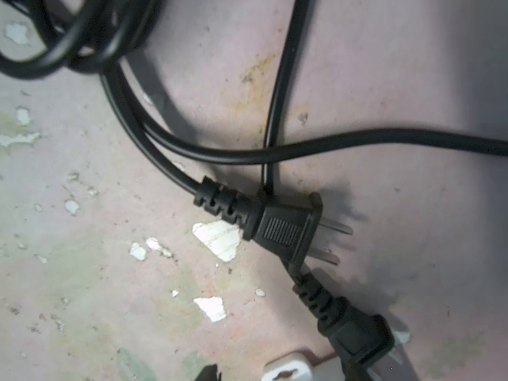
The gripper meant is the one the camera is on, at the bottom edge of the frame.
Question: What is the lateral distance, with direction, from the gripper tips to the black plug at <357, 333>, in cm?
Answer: It's 3.7 cm right.

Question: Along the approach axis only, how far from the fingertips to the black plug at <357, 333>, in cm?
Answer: The black plug at <357, 333>: 2.2 cm.

